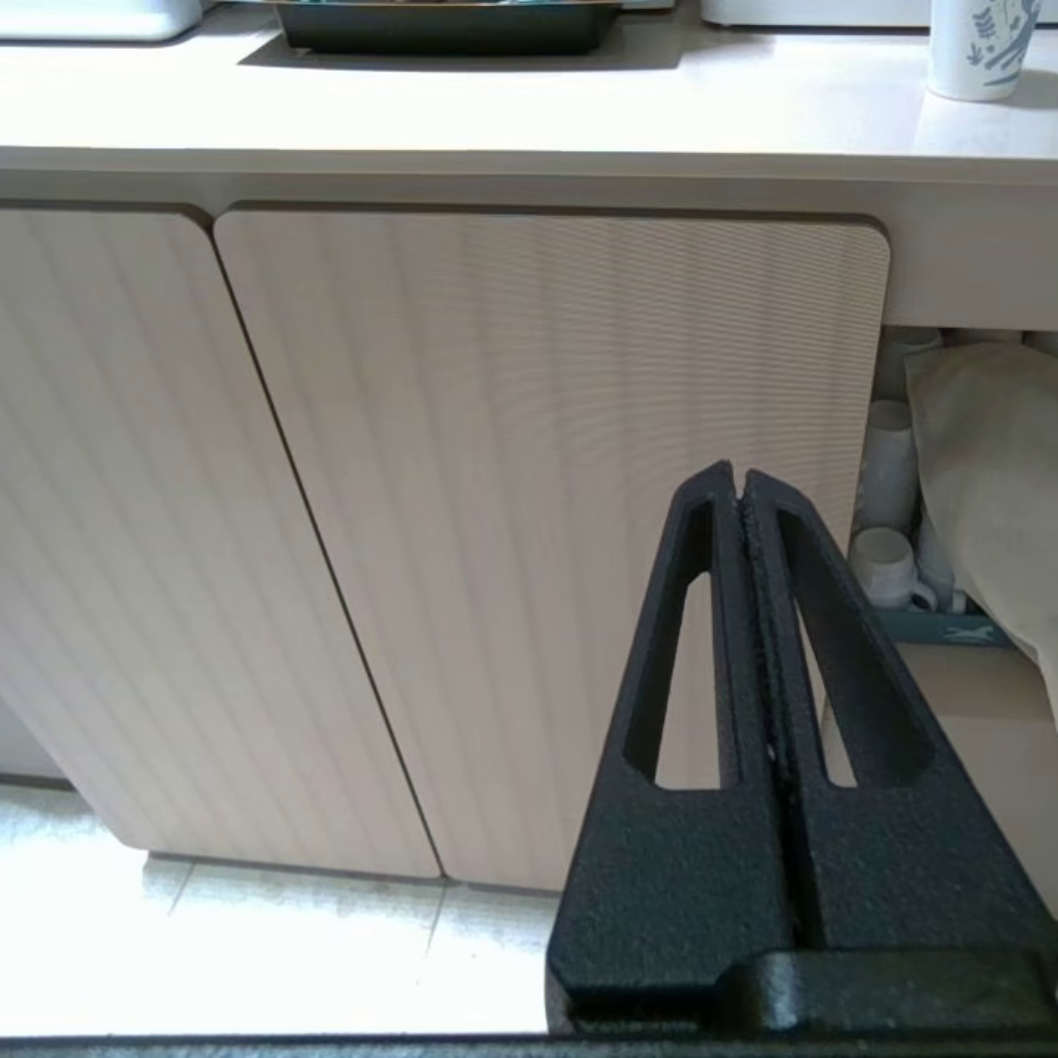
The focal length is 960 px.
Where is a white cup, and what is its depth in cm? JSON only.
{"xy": [880, 548], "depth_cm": 87.7}
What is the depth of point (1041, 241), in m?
0.54
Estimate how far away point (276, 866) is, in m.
1.19
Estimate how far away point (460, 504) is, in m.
0.71
